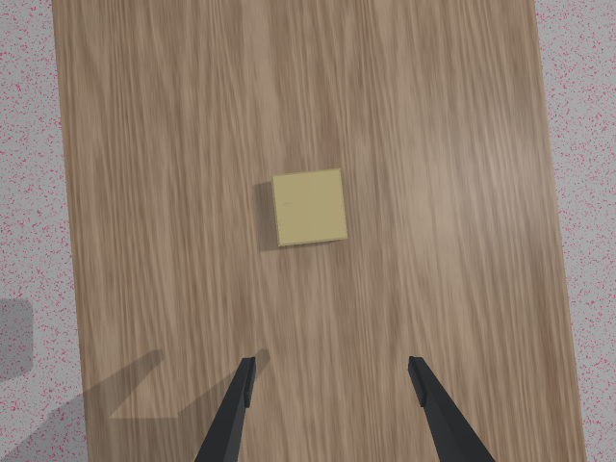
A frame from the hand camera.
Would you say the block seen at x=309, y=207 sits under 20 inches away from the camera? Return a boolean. true
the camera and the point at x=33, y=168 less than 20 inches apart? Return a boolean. true
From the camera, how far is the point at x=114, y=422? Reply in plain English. Around 10.6 inches.
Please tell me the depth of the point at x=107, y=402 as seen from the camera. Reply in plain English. It's 10.6 inches away.
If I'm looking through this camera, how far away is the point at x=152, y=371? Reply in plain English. 10.6 inches from the camera.
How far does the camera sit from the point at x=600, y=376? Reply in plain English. Looks like 11.0 inches.
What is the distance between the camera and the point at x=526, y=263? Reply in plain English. I'd say 11.0 inches.
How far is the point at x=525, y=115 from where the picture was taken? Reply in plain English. It's 11.2 inches away.
